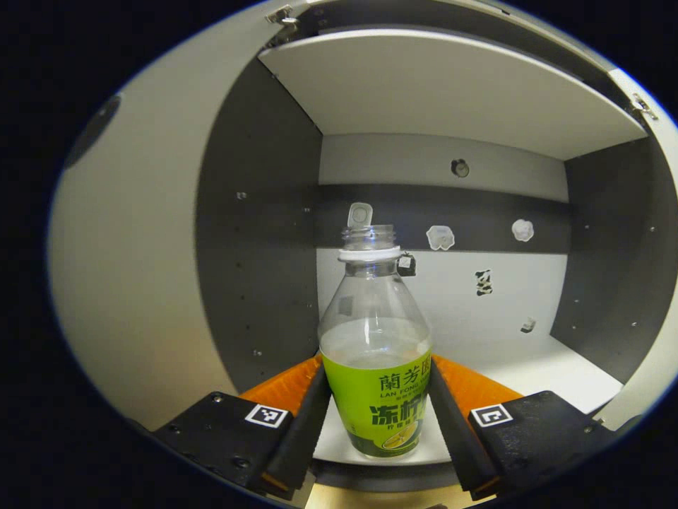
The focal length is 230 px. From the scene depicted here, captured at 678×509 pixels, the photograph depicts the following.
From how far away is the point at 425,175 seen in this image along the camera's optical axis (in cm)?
30.1

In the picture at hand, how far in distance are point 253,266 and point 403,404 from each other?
162 mm

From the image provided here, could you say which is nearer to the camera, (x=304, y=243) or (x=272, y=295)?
(x=272, y=295)

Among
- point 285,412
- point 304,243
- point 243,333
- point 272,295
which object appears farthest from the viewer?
point 304,243

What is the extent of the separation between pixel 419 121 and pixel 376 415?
1.256 feet

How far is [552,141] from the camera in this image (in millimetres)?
194

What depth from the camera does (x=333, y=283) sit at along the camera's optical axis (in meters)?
0.345

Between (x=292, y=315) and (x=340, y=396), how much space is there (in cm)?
16.7

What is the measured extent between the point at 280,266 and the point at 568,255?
48.9 cm

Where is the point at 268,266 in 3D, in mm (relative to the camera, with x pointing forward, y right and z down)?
(212, -69, 13)

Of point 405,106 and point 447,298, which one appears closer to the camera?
point 405,106

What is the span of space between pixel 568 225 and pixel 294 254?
0.483 meters

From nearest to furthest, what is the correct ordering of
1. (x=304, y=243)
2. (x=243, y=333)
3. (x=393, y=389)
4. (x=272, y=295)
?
(x=393, y=389) < (x=243, y=333) < (x=272, y=295) < (x=304, y=243)

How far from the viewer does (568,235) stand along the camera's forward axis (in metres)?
0.255

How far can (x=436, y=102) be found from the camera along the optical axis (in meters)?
0.207

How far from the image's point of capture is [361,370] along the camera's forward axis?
0.092 meters

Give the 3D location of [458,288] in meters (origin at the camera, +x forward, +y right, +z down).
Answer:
(0.309, 0.181, 0.061)

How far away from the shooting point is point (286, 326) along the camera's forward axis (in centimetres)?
24.4

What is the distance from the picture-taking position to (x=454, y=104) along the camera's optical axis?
20.1 cm

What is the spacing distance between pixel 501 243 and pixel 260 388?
370mm

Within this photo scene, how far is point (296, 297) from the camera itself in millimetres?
279

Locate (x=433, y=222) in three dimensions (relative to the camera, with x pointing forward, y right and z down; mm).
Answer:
(305, 137, -54)

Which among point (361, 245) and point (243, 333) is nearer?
point (361, 245)
